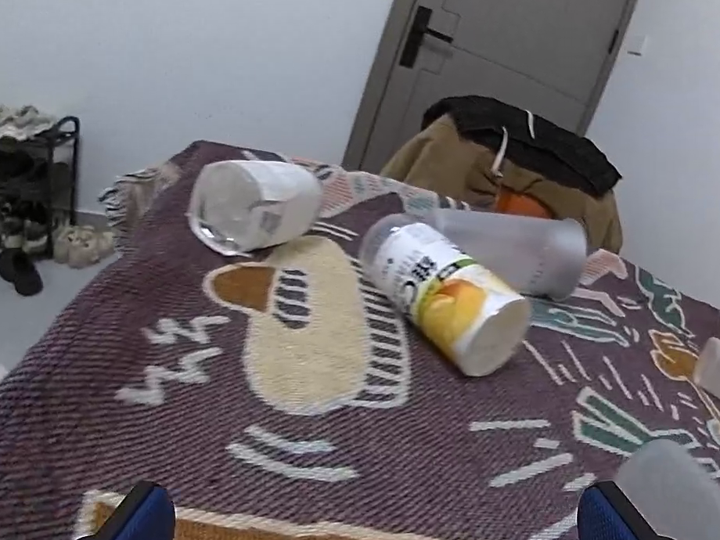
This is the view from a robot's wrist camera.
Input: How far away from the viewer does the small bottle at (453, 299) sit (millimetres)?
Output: Roughly 299 millimetres
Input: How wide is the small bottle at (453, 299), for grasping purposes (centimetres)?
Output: Roughly 5.8 centimetres
